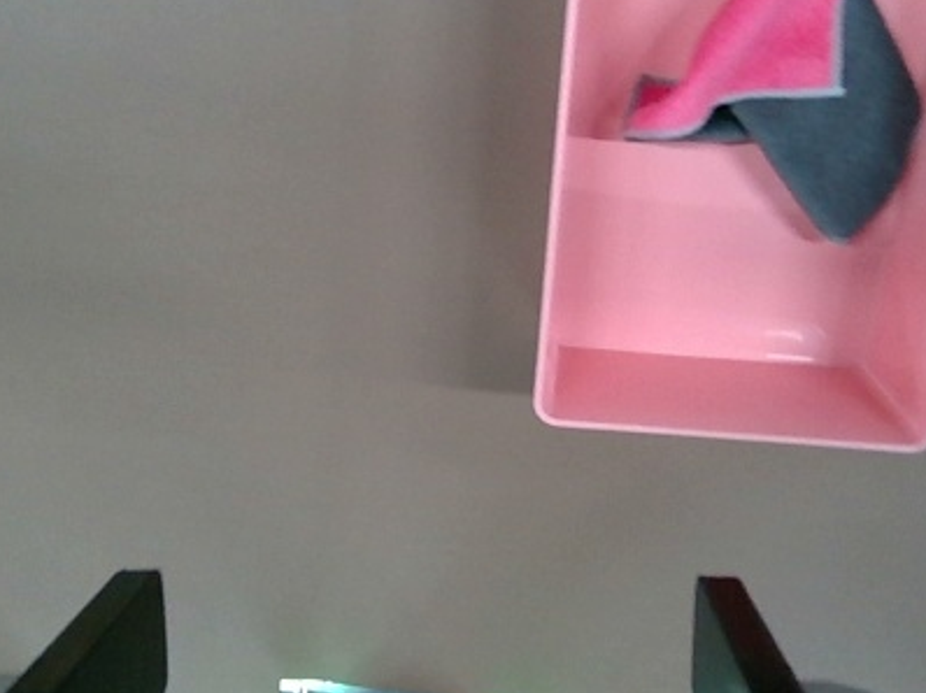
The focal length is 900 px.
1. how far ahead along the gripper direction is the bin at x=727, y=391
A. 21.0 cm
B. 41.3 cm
B.
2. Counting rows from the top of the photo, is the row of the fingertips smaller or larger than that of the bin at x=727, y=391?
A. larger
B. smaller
A.
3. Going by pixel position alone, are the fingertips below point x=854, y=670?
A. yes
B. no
B.
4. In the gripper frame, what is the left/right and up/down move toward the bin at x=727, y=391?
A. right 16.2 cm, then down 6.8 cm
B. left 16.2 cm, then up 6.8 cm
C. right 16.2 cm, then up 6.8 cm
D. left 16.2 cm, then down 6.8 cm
A.
